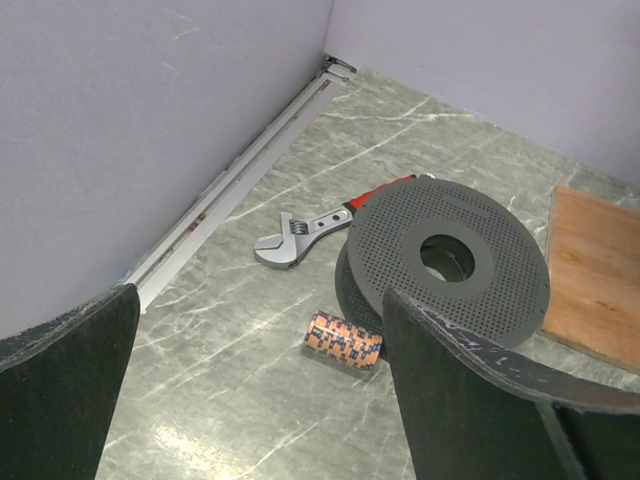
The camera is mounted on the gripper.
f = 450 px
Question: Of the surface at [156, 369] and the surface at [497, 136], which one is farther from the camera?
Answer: the surface at [497, 136]

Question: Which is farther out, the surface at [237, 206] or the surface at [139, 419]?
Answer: the surface at [237, 206]

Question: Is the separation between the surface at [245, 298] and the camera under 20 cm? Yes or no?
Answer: no

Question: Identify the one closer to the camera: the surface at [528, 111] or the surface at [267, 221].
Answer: the surface at [267, 221]

